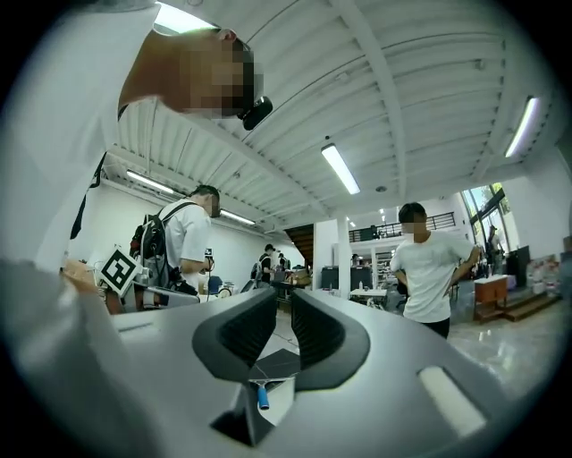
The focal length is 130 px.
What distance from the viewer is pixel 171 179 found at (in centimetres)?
231.0

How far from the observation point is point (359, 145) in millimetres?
1662

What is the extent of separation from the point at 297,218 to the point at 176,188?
11.867 ft

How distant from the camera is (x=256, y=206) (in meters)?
3.843

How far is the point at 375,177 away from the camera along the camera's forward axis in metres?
2.265

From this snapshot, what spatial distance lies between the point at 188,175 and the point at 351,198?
3.833 metres

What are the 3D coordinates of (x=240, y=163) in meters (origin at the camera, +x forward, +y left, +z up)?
(2.223, 0.827, 1.096)

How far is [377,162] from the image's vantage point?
1.900 m

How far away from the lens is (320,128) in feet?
4.947

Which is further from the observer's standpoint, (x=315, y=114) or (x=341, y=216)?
(x=341, y=216)

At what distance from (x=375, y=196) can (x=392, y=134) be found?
178.5cm

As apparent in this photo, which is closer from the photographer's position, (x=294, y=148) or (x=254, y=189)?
(x=294, y=148)

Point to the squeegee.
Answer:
[263, 395]

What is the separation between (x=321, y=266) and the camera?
3796 mm

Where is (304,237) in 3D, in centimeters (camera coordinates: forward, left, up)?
(489.5, -63.5, -48.0)

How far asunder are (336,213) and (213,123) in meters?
3.287

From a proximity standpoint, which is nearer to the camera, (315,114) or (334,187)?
(315,114)

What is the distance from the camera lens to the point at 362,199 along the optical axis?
309.9cm
